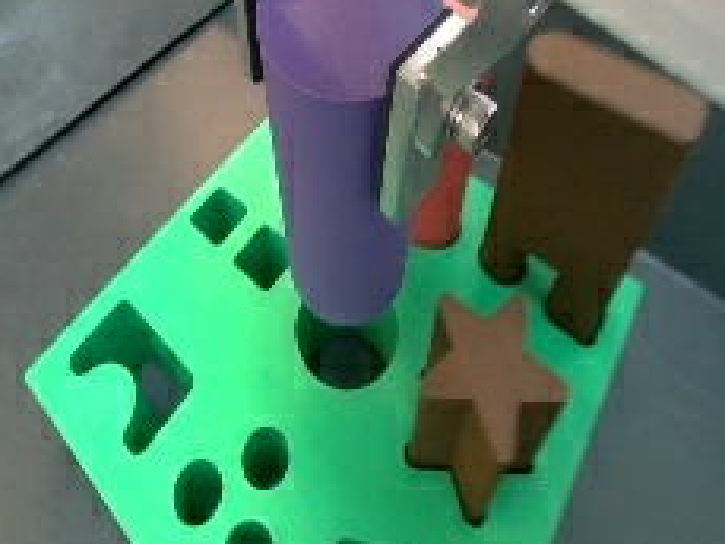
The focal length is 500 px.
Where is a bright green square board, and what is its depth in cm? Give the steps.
Pixel: (258, 463)
Edge pixels: (86, 309), (571, 485)
Apparent span = sqrt((571 - 86)**2 + (485 - 309)**2) = 516 px
Actual span ~ 24.6 cm
Depth = focal length * actual span / apparent span = 500 * 24.6 / 516 = 23.8 cm
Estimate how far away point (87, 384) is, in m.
0.247
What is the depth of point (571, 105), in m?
0.189
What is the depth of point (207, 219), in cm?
31.2
